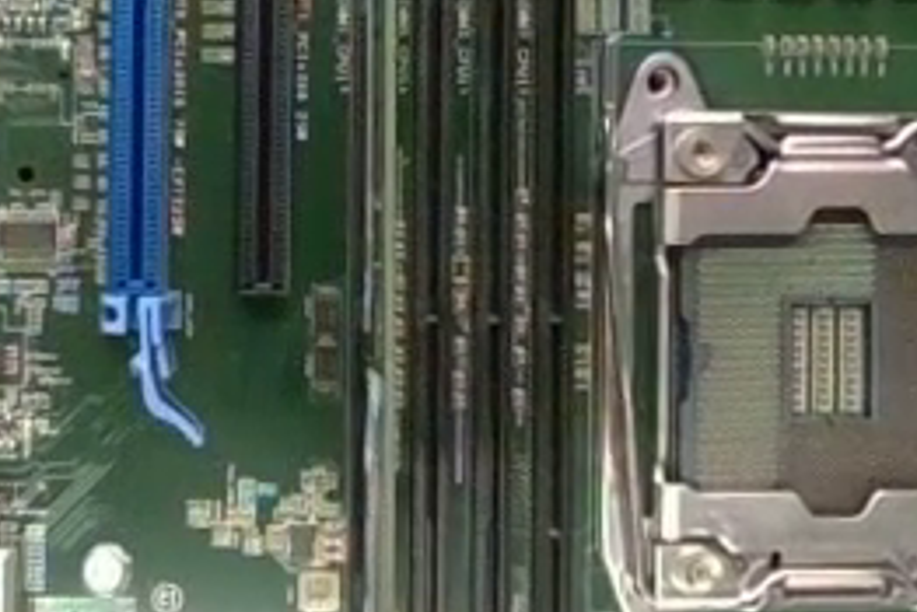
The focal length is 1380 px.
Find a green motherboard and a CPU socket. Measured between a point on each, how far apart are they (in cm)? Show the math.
Green motherboard: pixel (208, 578), depth ≈ 23.0 cm
CPU socket: pixel (820, 281), depth ≈ 23.1 cm
Gap across the image ≈ 11.4 cm
Depth gap = 23.1 − 23.0 = 0.1 cm
Straight-line distance = √(gap across the image² + depth gap²) = √(11.4² + 0.1²) = 11.4 cm
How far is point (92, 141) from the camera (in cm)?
23.2
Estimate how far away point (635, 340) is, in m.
0.23
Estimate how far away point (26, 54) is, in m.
0.23
